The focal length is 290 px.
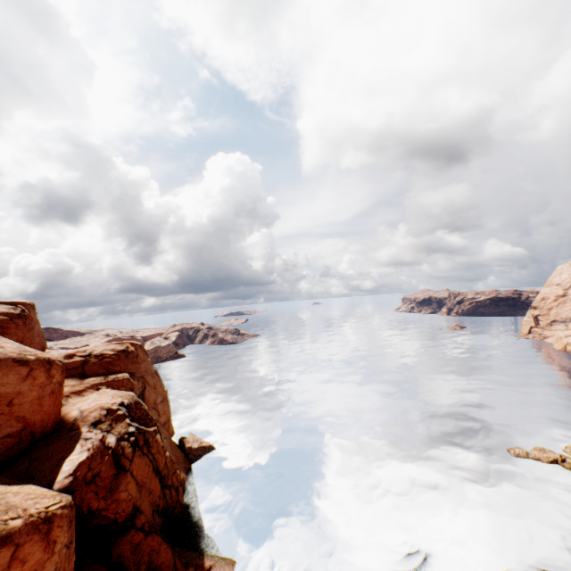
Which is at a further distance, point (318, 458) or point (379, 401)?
point (379, 401)

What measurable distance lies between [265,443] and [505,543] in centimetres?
3360

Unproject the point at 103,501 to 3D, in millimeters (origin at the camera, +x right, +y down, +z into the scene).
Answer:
(-15637, 18543, 24469)

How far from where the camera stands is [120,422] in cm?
3070

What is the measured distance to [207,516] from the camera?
35.0 meters

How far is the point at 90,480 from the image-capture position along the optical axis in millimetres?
24453

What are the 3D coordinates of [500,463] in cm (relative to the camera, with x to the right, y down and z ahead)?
(3006, 2494, 4000)

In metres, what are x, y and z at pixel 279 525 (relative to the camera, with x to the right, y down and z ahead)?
(-0.66, 27.50, 32.66)

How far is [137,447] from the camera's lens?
3014 cm

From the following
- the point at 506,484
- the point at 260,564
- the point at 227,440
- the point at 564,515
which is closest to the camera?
the point at 260,564

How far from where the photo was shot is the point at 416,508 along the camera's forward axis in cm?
3341

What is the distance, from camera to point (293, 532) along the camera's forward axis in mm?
31688

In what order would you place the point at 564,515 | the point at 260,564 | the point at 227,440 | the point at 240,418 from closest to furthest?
the point at 260,564 < the point at 564,515 < the point at 227,440 < the point at 240,418

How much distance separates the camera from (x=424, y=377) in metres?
75.9

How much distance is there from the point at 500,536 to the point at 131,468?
124 ft

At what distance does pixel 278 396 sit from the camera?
235 ft

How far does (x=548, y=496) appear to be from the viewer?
33.5 meters

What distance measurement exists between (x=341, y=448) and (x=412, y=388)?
31.3 meters

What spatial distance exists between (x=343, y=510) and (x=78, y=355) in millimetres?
44308

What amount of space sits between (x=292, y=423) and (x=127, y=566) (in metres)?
36.2

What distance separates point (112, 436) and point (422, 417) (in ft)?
171

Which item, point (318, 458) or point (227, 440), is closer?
point (318, 458)

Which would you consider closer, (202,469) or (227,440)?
(202,469)
